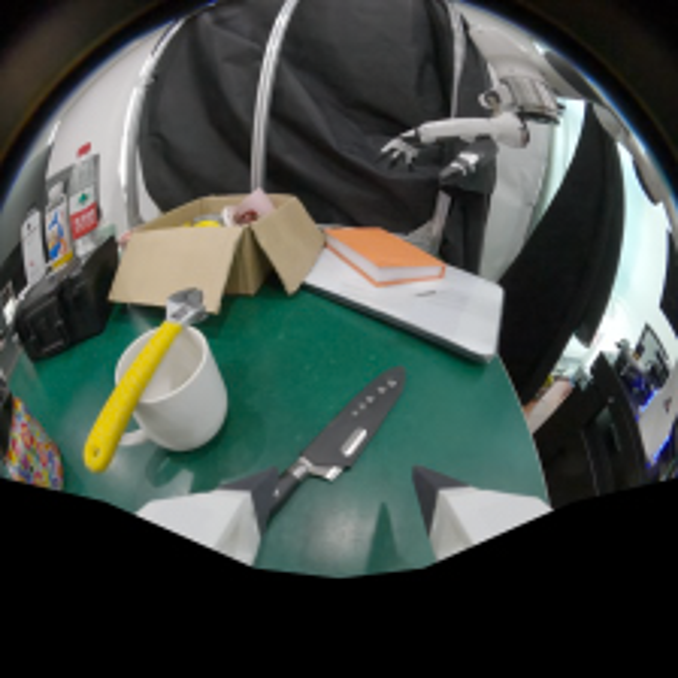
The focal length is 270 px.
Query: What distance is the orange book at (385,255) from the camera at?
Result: about 451 millimeters
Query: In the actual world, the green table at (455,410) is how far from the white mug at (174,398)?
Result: about 270 millimeters
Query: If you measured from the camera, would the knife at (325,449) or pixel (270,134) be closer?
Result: the knife at (325,449)
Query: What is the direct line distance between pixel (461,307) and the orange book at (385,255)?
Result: about 161 millimeters
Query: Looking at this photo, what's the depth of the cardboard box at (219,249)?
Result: about 309 millimeters
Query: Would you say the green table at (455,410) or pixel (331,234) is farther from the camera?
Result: pixel (331,234)
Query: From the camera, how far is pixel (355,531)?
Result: about 166 millimeters
